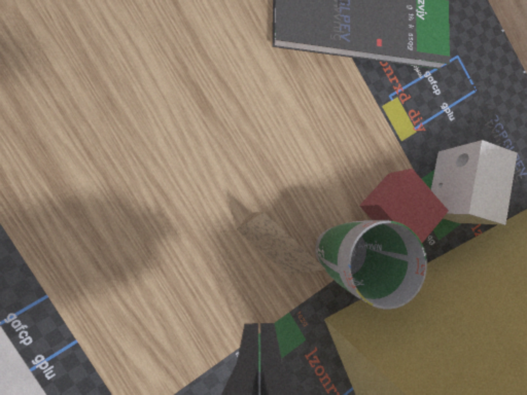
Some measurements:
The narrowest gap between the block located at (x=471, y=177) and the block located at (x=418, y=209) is 5 mm.
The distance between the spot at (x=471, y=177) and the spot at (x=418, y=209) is 53 mm.
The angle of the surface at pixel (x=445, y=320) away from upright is 0°.
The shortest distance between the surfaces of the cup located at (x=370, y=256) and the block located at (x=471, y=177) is 76 mm.
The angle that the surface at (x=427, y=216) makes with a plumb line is 90°.
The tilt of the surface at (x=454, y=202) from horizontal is 90°.
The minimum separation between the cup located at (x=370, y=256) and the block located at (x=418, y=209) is 20 mm.
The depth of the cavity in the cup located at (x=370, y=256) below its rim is 74 mm.
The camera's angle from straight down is 11°.
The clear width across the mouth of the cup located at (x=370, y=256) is 53 mm.
